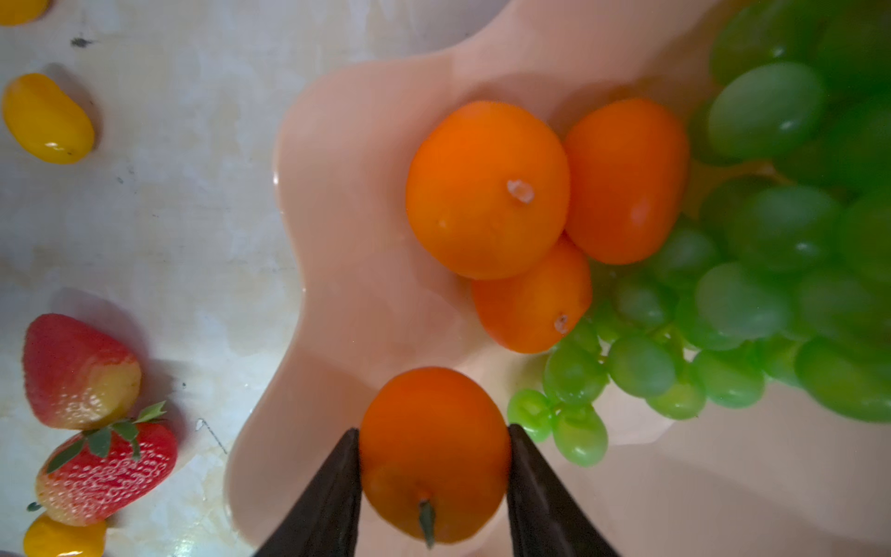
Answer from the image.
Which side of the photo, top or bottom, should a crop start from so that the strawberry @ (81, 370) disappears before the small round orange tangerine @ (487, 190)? Bottom.
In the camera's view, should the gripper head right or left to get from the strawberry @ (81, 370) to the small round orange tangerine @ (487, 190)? Right.
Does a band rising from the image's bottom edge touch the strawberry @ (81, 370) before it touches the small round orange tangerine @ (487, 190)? Yes.
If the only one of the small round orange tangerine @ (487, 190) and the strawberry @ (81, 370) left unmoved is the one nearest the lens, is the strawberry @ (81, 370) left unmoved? No.
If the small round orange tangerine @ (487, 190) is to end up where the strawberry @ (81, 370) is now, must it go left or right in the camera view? Left.
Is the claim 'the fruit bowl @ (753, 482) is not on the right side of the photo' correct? No.
